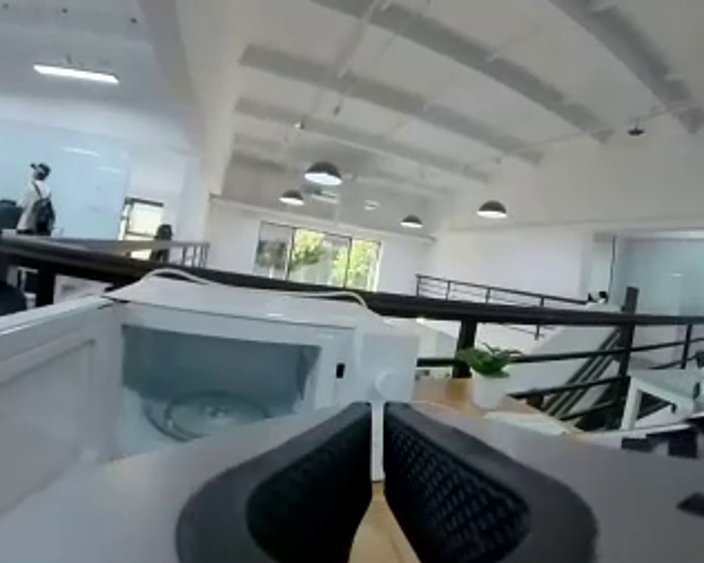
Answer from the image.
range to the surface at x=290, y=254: 5.88 meters.
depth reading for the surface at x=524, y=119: 4.48 meters.
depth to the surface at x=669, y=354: 3.61 meters.
